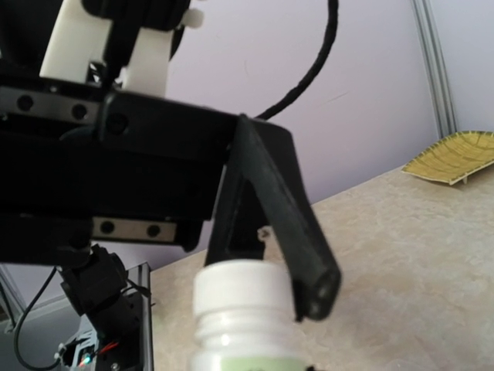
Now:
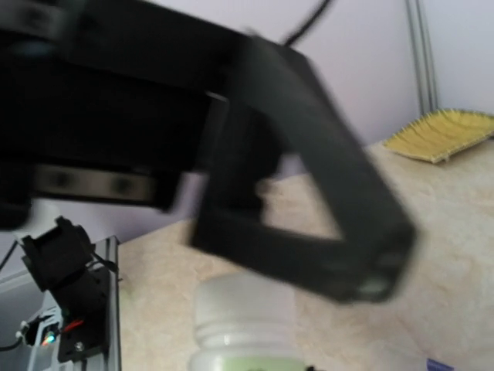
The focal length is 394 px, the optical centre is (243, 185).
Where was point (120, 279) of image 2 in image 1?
[152, 304]
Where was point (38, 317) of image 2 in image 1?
[74, 340]
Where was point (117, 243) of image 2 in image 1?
[149, 269]
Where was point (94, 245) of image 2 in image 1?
[127, 271]
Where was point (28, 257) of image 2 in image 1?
[67, 283]
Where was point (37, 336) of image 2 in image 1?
[74, 358]
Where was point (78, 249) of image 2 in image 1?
[113, 275]
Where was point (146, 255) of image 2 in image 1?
[177, 281]
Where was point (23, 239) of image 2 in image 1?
[63, 267]
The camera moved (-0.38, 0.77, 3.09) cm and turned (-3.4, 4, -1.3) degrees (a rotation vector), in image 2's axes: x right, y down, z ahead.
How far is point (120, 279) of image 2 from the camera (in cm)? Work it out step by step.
Match in image 1: (152, 304)
Lens distortion: too large to triangulate
Depth by eye ≈ 59.3 cm
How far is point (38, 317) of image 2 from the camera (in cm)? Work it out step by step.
Match in image 1: (74, 340)
Lens distortion: too large to triangulate
Depth by eye ≈ 55.2 cm
